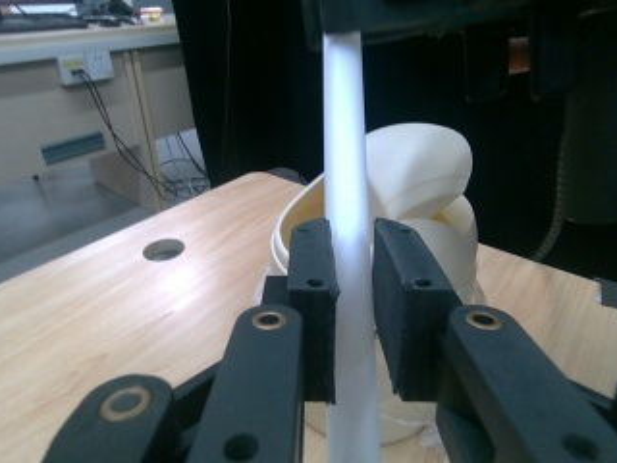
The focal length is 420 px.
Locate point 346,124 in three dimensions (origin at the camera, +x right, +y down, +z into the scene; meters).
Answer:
(0.010, -0.028, 0.109)

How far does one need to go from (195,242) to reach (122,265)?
8.9cm

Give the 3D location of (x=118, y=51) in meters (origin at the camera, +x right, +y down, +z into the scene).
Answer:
(-0.641, -0.609, 1.392)

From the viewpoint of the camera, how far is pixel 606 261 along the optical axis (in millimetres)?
993

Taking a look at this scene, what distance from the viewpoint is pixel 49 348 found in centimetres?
37.0

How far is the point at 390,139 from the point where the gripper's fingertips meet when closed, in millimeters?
154

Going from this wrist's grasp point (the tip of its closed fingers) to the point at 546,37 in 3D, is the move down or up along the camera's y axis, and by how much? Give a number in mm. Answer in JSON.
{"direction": "up", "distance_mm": 72}

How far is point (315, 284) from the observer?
0.256ft

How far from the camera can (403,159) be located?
0.766ft

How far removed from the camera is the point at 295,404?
0.054 meters

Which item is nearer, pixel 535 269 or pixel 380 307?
pixel 380 307

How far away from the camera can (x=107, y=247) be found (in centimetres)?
51.0

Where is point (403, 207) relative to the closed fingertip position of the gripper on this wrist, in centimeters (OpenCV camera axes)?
(4.0, -1.9, 10.5)

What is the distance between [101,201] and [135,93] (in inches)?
23.31

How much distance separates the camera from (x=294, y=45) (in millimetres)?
1362

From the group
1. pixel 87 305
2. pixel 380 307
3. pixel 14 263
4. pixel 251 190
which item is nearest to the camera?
pixel 380 307

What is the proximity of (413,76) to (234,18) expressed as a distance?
60.8 cm

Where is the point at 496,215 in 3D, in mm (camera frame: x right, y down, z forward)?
(500, -44, 1112)

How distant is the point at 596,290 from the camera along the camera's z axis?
448 mm

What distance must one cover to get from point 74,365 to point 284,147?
133.6 centimetres

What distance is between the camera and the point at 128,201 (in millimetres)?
1841

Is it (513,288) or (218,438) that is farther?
(513,288)

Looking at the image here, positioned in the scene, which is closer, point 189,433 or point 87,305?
point 189,433

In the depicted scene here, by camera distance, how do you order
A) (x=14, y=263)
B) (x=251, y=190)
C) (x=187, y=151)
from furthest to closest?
(x=187, y=151), (x=14, y=263), (x=251, y=190)

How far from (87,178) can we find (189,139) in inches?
23.83

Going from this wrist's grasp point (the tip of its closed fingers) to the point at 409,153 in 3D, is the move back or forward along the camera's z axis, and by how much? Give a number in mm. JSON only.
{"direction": "forward", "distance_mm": 122}

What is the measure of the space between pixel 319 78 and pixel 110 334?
45.61 inches
